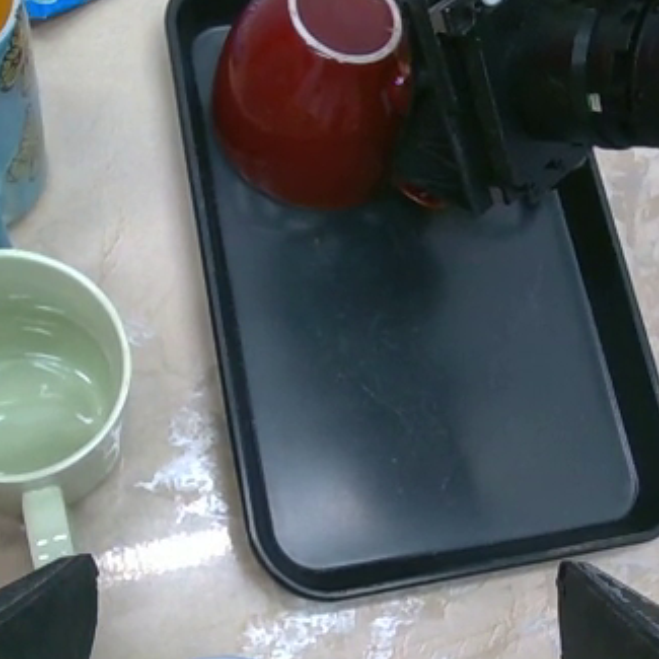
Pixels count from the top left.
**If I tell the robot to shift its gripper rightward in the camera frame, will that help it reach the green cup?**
no

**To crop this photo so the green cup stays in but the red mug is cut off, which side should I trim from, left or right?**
right

